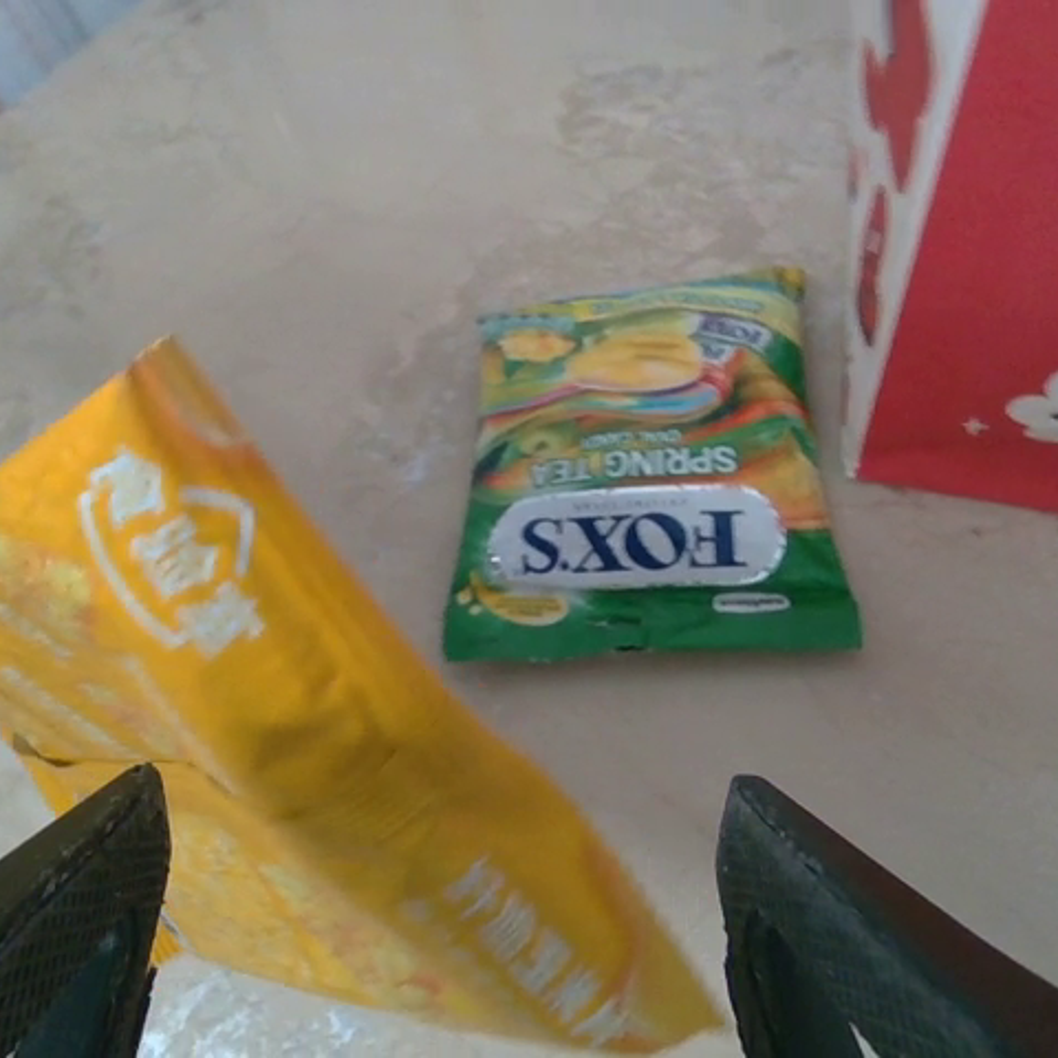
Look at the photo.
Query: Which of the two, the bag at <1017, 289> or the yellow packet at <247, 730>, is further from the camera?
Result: bag
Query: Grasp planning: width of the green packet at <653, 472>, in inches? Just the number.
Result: 4.8
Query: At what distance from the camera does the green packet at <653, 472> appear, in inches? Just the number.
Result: 11.9
